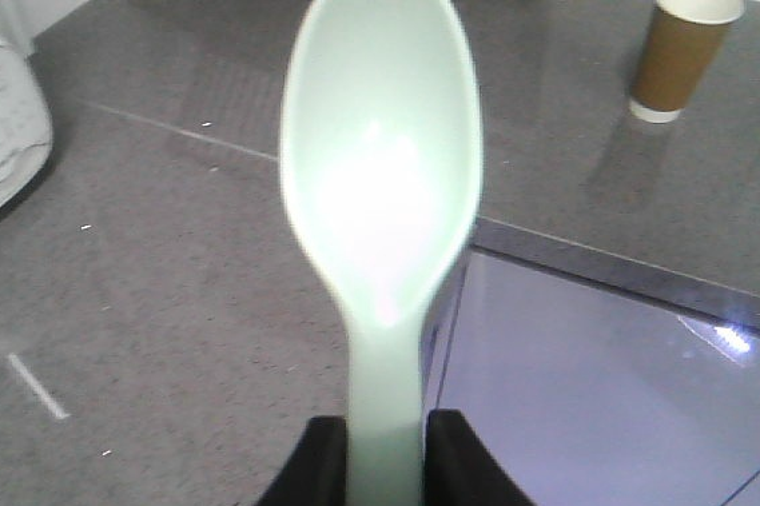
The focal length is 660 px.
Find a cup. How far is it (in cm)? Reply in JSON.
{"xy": [688, 30], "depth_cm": 68.0}
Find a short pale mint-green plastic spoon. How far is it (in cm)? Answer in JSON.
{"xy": [380, 116], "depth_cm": 14.9}
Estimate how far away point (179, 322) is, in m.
0.568
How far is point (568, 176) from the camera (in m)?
0.706
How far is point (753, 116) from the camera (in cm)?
78.2
